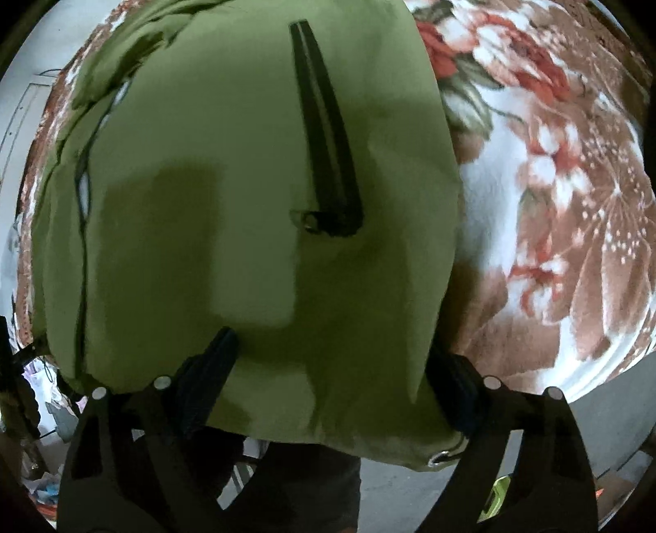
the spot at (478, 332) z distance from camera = 9.6 cm
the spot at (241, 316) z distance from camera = 11.8 cm
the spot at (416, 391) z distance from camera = 8.4 cm
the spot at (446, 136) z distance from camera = 8.7 cm
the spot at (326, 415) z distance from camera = 10.6 cm
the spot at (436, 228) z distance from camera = 8.7 cm
